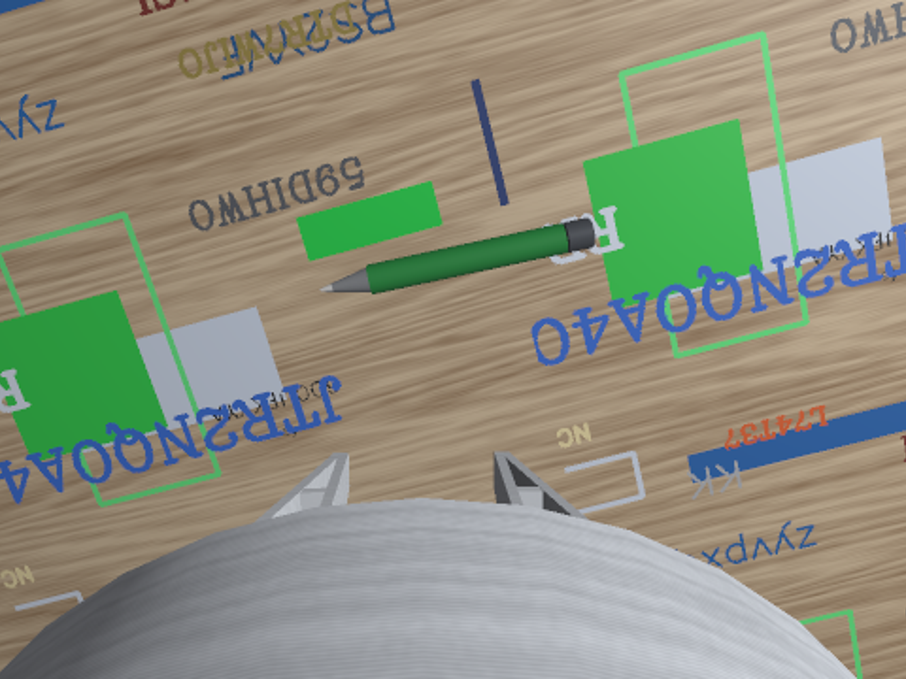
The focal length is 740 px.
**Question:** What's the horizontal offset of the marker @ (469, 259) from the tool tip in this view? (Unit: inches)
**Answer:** 0.9 to the right

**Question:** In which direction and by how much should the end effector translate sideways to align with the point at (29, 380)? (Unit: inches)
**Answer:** 7.7 to the left

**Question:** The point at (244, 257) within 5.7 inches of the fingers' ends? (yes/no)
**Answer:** no

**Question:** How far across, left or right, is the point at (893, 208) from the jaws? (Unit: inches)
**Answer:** 8.9 to the right

